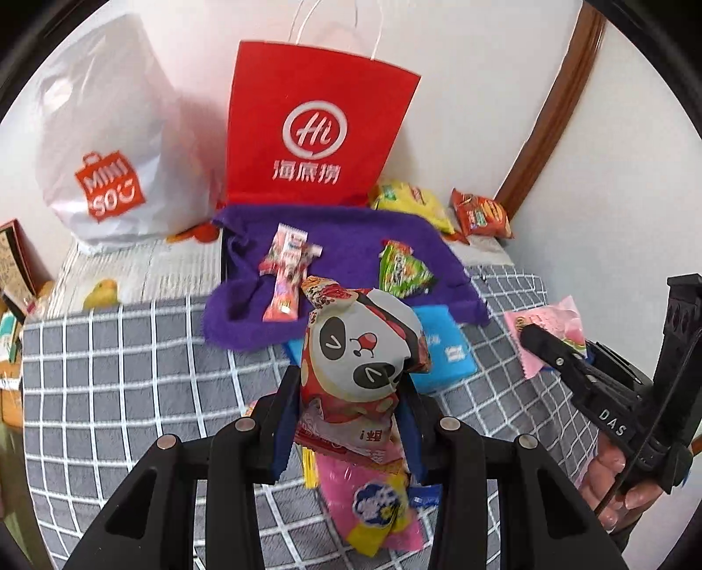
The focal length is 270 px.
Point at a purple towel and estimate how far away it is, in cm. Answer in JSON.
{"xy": [351, 237], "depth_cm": 41.1}
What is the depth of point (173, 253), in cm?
30.7
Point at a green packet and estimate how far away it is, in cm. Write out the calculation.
Pixel: (402, 272)
Opposite edges: (380, 260), (431, 286)
Apparent span = sqrt((431 - 380)^2 + (286 - 260)^2) = 57 px
Real span ≈ 7.6 cm
Depth = focal length * real span / apparent span = 270 * 7.6 / 57 = 36.0 cm
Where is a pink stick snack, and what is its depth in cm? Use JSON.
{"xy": [288, 272], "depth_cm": 28.5}
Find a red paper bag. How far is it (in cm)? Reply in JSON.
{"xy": [316, 127], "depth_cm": 29.3}
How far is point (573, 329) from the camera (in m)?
0.15
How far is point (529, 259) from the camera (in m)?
0.61
